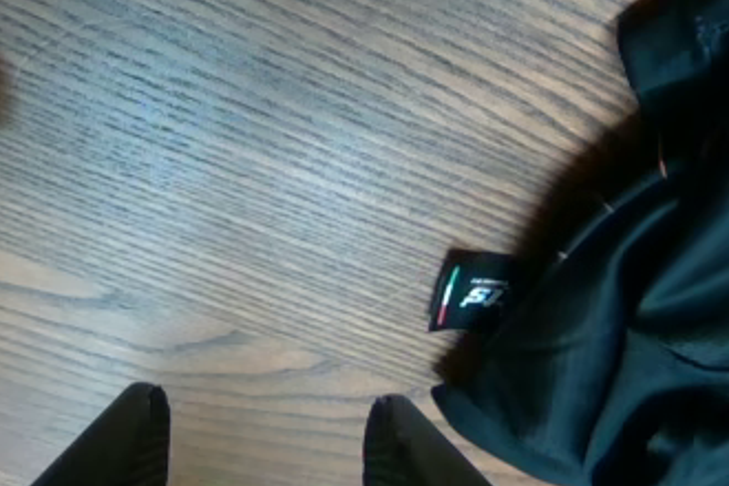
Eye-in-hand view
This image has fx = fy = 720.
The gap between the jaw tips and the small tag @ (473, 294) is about 4.7 inches.
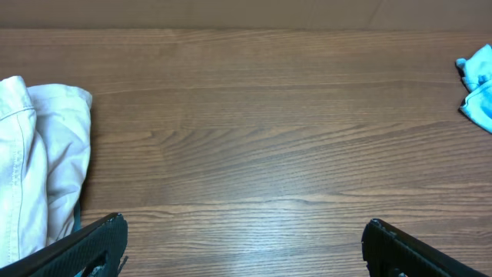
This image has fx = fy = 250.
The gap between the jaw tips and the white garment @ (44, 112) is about 14.7 inches.
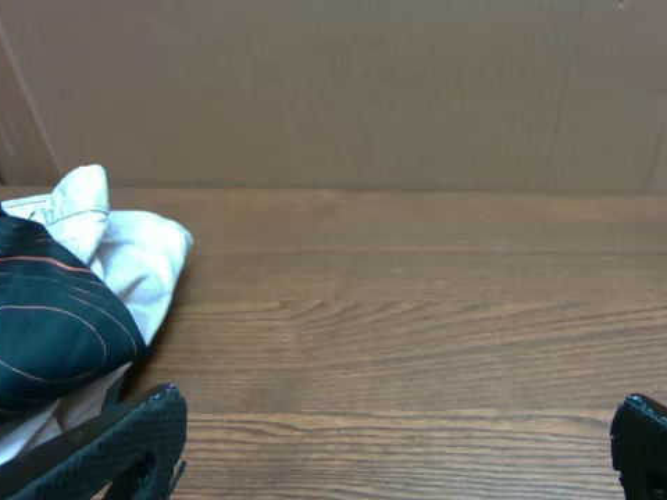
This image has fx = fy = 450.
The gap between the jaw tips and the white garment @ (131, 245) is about 13.5 inches.
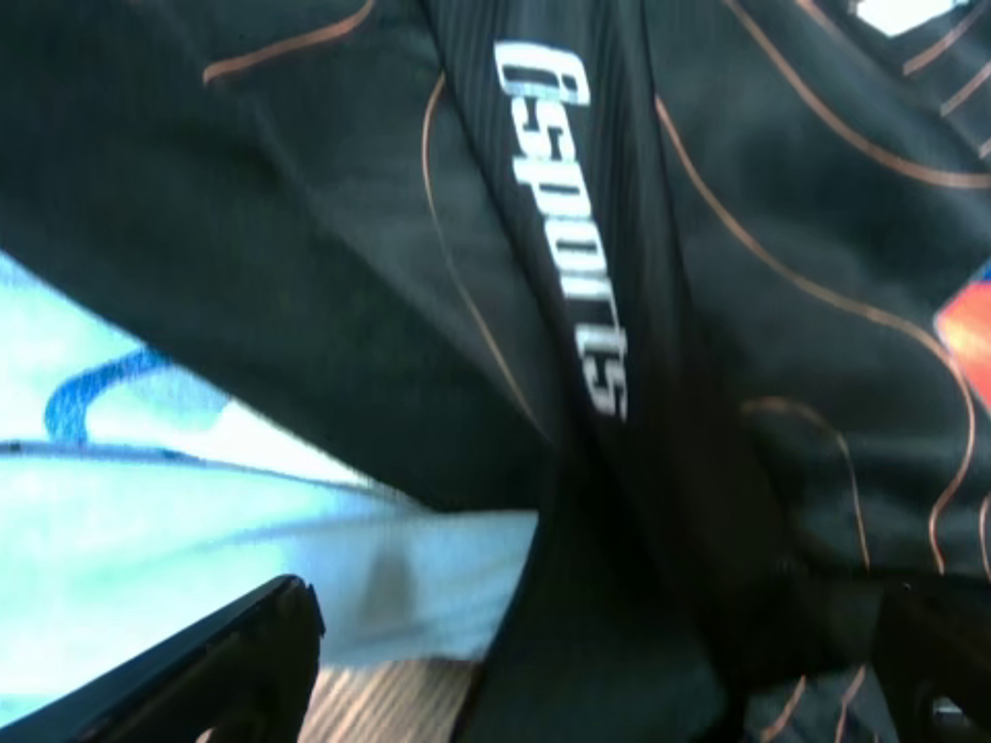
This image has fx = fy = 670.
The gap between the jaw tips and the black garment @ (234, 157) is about 4.2 inches.
